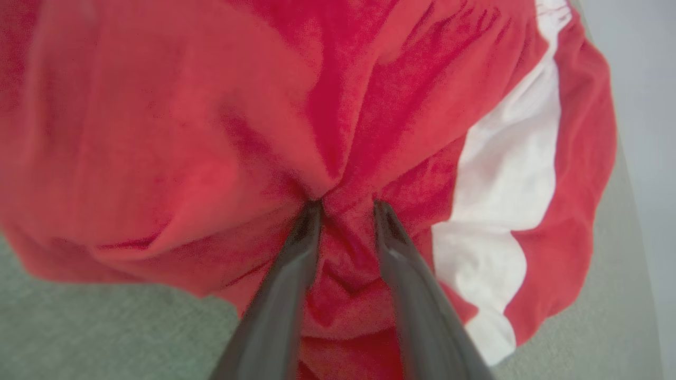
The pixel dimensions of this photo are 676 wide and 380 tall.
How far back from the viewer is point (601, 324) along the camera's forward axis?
5.98 inches

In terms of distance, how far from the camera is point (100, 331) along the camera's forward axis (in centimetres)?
6.7

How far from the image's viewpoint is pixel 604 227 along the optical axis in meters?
0.156

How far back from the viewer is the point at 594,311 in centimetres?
14.7

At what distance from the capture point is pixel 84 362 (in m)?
0.065

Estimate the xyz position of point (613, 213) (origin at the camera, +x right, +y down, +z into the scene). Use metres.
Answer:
(0.184, 0.021, 0.163)

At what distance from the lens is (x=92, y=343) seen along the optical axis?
0.214 feet

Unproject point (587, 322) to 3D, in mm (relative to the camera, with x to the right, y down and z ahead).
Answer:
(147, 83, 144)

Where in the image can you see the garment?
[185, 132]

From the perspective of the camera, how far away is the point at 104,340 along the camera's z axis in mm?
66

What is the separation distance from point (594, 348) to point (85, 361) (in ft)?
0.811

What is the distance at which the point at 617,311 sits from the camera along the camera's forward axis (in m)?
0.162
